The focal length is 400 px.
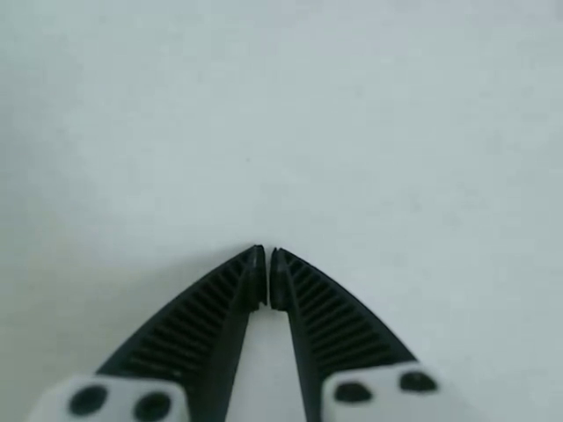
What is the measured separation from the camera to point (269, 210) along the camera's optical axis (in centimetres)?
14.4

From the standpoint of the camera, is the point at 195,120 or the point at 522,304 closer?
the point at 195,120

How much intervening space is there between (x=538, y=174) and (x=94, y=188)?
0.544 feet

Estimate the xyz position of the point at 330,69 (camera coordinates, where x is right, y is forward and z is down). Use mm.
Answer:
(14, 142, -51)

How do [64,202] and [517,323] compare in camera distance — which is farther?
[517,323]

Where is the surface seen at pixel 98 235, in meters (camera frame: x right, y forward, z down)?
(-0.066, 0.136, 0.008)

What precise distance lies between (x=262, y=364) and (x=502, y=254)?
0.10 m

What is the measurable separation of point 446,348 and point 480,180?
6.8 centimetres

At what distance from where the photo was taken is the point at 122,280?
13.9 centimetres

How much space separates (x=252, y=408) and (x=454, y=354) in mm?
83

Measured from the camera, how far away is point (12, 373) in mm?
138

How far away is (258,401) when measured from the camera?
15.3 centimetres

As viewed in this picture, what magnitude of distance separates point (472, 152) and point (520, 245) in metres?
0.04

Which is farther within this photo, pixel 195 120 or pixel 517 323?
pixel 517 323

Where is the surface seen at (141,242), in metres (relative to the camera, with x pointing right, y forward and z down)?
(-0.052, 0.138, 0.011)

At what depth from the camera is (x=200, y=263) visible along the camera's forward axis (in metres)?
0.14

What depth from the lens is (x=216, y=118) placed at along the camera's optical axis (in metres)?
0.14

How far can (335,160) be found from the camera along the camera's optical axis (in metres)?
0.15

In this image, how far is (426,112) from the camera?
0.488 feet

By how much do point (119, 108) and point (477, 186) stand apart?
0.13m

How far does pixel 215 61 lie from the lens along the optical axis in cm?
13.5
